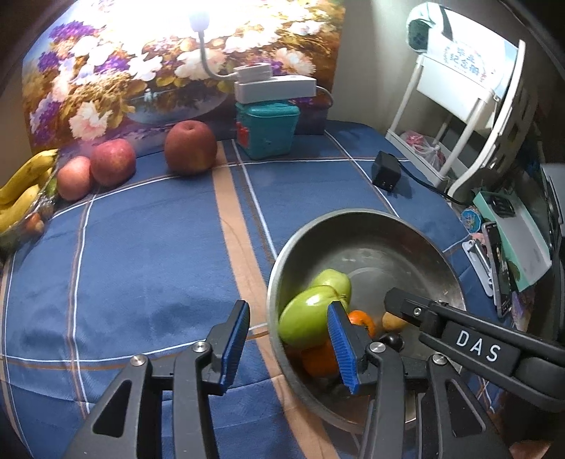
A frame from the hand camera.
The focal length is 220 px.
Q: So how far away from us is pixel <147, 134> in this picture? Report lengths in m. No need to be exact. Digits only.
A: 0.27
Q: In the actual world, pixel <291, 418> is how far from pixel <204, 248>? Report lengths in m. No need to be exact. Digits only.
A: 0.18
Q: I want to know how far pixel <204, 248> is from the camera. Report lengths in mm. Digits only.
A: 210
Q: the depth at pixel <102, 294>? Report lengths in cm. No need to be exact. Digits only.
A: 16
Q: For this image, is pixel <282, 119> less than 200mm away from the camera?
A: no
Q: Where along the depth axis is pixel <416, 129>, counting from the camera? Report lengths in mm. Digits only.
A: 562
